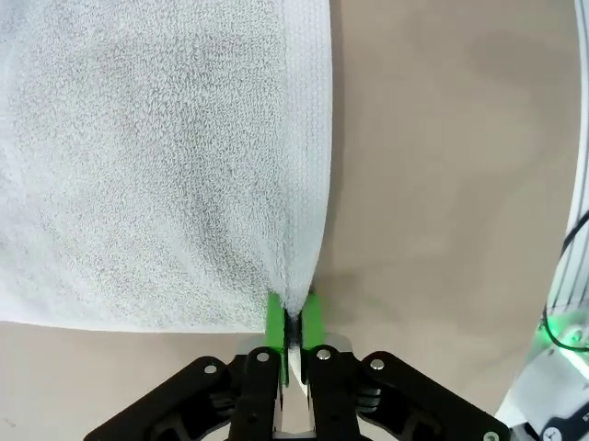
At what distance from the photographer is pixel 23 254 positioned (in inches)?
5.91

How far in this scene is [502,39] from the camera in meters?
0.111

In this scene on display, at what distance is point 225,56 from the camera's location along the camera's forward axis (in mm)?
118

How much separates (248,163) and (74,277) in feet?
0.385

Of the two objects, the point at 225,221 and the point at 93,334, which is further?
the point at 93,334

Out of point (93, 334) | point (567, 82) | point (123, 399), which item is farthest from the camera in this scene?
point (123, 399)

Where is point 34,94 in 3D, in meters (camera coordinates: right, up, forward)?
(-0.128, 0.065, 0.119)

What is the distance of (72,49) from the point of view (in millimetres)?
113

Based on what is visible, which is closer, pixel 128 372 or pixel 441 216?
pixel 441 216

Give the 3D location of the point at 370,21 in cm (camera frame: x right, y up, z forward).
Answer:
(3.0, 8.0, 11.2)

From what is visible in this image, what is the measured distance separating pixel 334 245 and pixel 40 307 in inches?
7.22

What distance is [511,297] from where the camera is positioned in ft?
0.514

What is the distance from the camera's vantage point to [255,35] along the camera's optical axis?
115 mm

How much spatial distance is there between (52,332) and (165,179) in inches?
5.51

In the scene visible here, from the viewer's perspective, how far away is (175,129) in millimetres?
128

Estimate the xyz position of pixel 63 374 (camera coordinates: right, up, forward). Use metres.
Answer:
(-0.168, -0.108, 0.185)

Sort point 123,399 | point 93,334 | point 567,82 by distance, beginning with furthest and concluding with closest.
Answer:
point 123,399 > point 93,334 > point 567,82

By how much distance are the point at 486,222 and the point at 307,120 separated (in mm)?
96

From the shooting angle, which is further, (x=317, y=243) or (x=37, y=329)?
(x=37, y=329)

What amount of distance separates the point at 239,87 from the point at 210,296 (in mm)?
96

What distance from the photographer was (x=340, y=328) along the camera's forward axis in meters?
0.162

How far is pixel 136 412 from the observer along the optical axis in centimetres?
7.9

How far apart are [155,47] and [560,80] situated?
18.7 centimetres
